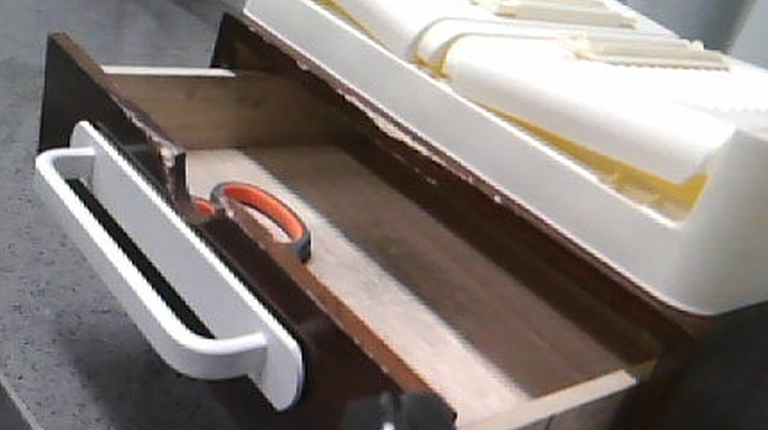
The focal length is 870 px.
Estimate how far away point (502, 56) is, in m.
0.385
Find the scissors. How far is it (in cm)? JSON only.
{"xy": [295, 227], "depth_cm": 46.6}
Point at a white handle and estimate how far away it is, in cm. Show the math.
Pixel: (252, 347)
Edge pixels: (129, 312), (204, 243)
Size in pixels = sqrt((204 - 129)^2 + (312 - 243)^2) = 102 px
Actual size ≈ 3.8 cm
Depth = focal length * actual size / size in pixels = 870 * 3.8 / 102 = 32.4 cm
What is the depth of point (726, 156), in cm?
31.4
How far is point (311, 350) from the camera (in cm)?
29.8
